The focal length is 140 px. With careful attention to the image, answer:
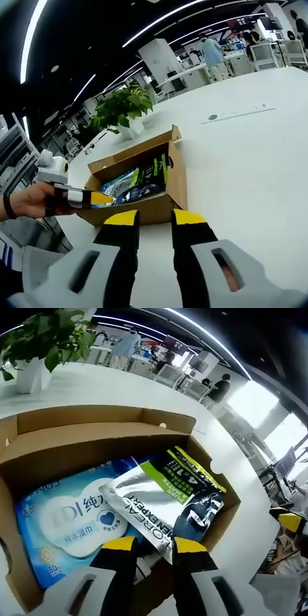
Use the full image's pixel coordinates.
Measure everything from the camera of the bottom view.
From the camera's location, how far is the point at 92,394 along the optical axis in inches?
14.68

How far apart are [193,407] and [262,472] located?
30.98 inches

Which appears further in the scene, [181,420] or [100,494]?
[181,420]

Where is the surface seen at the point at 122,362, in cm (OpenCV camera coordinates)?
(-57.9, -190.0, 199.0)

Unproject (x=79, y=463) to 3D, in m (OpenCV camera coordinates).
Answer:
(-0.084, 0.000, 0.137)

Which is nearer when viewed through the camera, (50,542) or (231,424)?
(50,542)

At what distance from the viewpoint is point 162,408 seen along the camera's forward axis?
52.7 centimetres

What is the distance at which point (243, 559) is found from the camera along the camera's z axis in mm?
214

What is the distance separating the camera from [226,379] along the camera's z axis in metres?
2.742

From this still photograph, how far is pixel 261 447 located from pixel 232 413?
1460mm

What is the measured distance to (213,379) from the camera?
4469 mm

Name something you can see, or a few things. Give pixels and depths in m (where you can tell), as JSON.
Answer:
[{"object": "open brown cardboard box", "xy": [91, 418], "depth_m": 0.249}, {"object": "potted plant", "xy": [40, 340]}, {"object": "blue wipes pack", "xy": [72, 516], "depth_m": 0.112}]

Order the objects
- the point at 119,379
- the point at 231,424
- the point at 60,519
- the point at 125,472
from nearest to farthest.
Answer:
the point at 60,519 → the point at 125,472 → the point at 119,379 → the point at 231,424

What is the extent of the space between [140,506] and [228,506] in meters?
0.158

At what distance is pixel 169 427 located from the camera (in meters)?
0.282

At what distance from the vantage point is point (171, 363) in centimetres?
210.0

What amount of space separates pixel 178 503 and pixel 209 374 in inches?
246.80

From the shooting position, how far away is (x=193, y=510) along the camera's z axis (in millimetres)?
151
